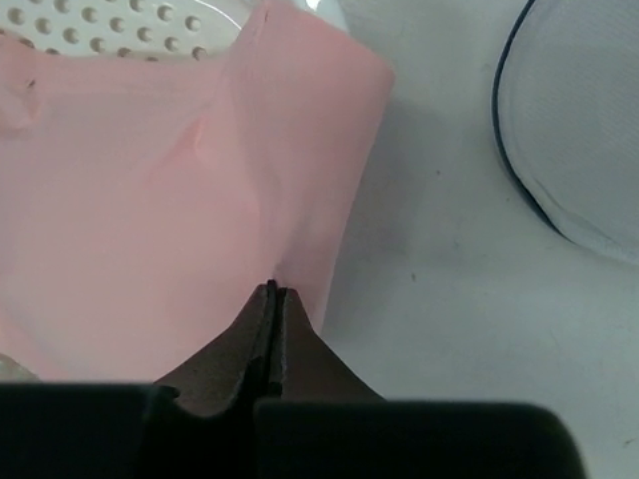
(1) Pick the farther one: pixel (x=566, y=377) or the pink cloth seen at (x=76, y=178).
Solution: pixel (x=566, y=377)
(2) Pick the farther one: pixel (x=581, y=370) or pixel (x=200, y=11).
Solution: pixel (x=581, y=370)
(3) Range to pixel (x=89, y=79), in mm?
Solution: 217
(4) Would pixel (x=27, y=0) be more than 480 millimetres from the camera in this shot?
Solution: no
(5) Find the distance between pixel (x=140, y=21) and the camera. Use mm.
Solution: 214
